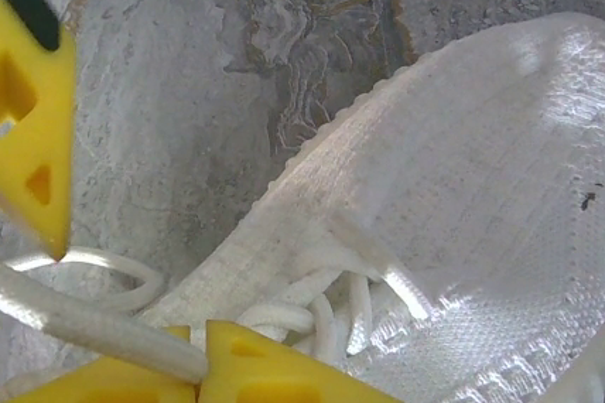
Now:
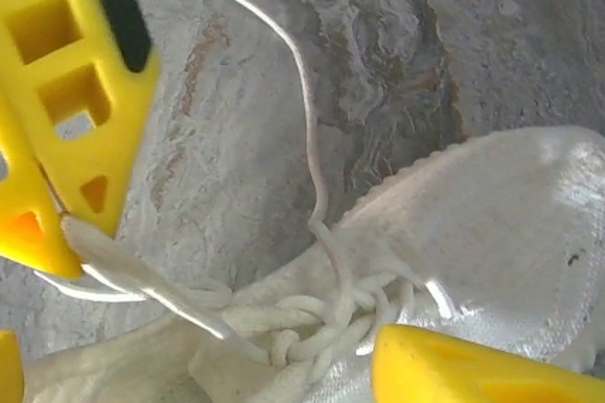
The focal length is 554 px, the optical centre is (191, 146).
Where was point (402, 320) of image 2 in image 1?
[357, 340]
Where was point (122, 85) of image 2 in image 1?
moved
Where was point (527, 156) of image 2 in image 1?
[503, 65]
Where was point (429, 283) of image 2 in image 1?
[388, 275]
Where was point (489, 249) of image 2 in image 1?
[469, 204]
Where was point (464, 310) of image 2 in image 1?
[445, 302]
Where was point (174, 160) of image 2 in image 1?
hidden
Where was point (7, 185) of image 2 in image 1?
moved
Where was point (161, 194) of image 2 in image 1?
hidden
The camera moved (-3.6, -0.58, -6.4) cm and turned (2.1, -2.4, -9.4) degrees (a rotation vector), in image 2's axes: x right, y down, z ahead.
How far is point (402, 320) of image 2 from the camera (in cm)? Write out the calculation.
In image 1: (357, 340)
Lens distortion: small
Without the rotation = (357, 340) rotated by (-2.1, 2.4, 9.4) degrees = (348, 393)
Shift in y = 393 - 320 = 73 px
Pixels from centre = 393 - 146 = 247 px
Depth = (focal length · move down - pixels from centre · move ahead) / shift = (554 · (-0.58) - 247 · (-6.4)) / 73 = (-321.32 - (-1580.8)) / 73 = 1259.48 / 73 = 17.3 cm
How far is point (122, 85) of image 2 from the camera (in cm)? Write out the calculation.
In image 1: it moved, so can't triangulate
Depth ≈ 9.2 cm
